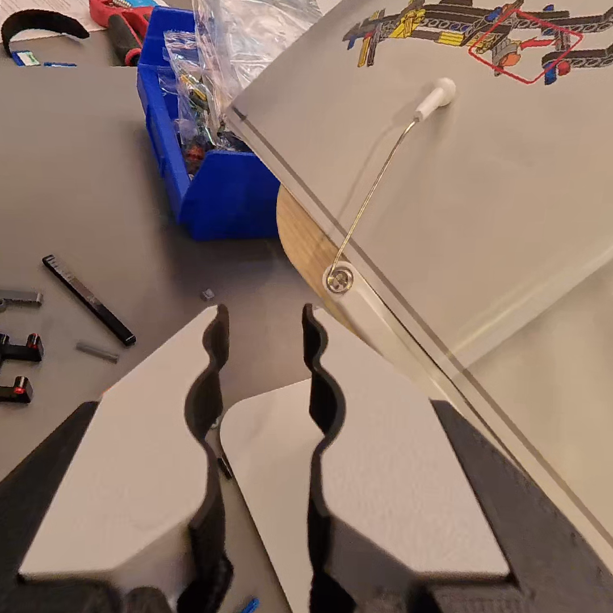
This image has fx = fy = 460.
Is pixel (148,509) or pixel (444,382) the nearer one? -> pixel (148,509)
What's the z-distance of pixel (555,17) from the camera? Measure in centimeters. -> 19.7 cm
How much further from the lens than pixel (77,556) is pixel (485,30)? Measure in centimeters. -> 15.2 cm
Where along the depth axis is pixel (297,584), counting from the camera? Measure in centimeters. -> 26.8 cm
What's the length of the vector from pixel (444,382) to pixel (148,509)? Measure in centimeters. -> 13.1 cm
how far away is pixel (143,353) from the camera in this shot
Measure in centimeters. -> 33.6 cm
